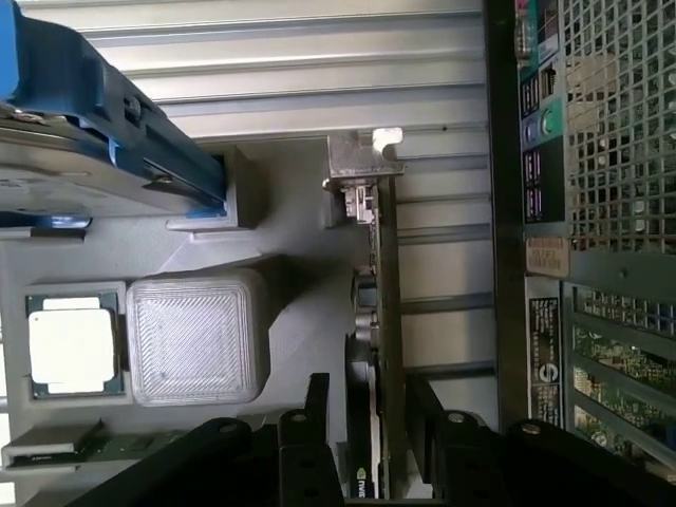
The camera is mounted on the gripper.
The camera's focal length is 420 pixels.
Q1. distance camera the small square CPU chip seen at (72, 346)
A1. 8.3 inches.

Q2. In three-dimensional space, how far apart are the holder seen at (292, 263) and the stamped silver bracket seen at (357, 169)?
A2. 5.0 inches.

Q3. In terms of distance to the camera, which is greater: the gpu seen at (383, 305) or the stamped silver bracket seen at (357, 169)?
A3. The gpu.

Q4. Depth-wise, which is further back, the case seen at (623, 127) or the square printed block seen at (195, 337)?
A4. The case.

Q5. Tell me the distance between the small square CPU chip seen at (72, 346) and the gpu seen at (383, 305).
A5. 6.6 inches.

